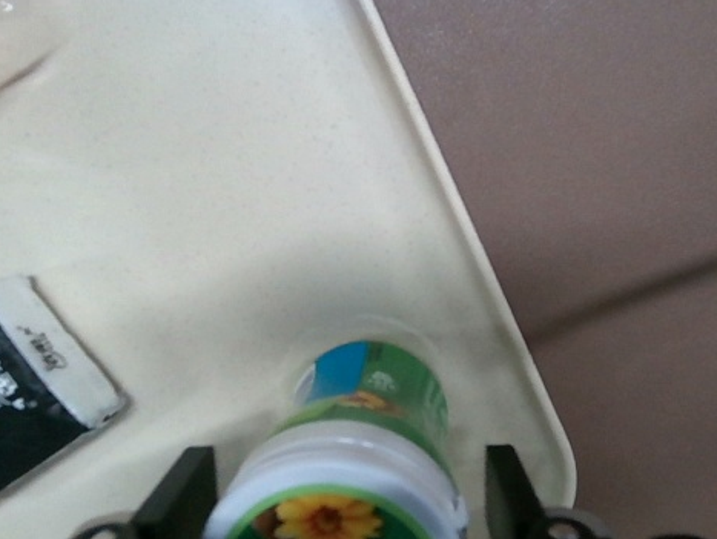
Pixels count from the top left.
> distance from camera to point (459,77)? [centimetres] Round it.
roughly 17 centimetres
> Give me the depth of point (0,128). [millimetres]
roughly 192 millimetres
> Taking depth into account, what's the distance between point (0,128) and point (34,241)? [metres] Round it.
roughly 0.04 metres
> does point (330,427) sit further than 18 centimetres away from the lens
no
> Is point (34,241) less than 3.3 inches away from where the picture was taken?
no
